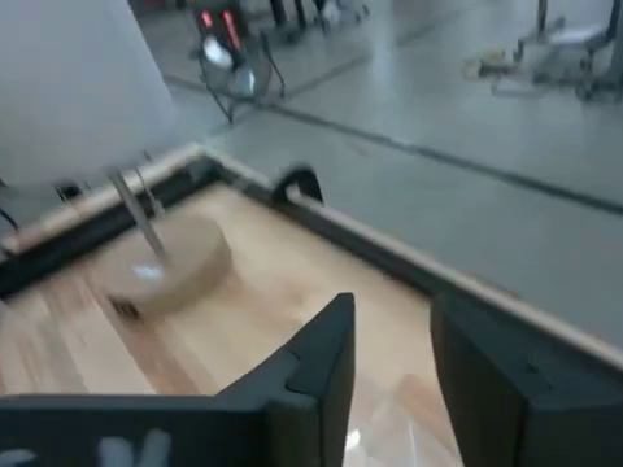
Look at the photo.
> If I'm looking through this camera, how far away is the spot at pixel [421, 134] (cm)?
244.7
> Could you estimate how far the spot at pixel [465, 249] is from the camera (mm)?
1638
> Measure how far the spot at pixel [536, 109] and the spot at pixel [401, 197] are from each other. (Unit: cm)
113.1
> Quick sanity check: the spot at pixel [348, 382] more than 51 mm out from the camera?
Yes.
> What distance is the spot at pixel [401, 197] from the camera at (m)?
2.005
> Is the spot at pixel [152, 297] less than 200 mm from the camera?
No.
